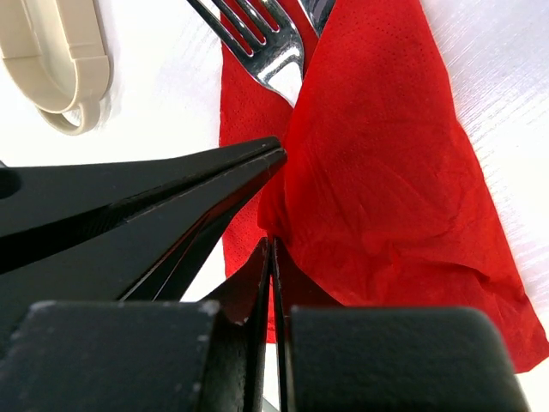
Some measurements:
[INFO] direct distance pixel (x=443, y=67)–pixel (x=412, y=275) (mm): 80
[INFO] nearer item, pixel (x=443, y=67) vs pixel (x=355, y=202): pixel (x=443, y=67)
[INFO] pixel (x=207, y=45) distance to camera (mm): 142
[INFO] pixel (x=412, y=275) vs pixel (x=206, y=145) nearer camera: pixel (x=412, y=275)
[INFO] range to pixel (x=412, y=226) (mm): 132
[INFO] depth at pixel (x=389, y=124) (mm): 124
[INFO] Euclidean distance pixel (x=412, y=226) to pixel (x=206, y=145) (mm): 101
